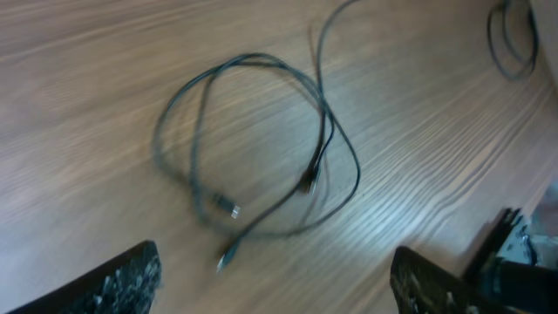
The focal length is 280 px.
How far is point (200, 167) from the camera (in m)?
0.251
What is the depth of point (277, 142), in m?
0.291
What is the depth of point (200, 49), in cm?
26.3
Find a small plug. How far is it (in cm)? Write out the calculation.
Pixel: (229, 251)
Edge pixels: (219, 271), (234, 241)
Size in pixels = √((234 − 219)² + (271 − 241)²) = 34 px
Actual size ≈ 2.9 cm
Distance = focal length × actual size ÷ size in pixels = 280 × 2.9 ÷ 34 = 23.9 cm
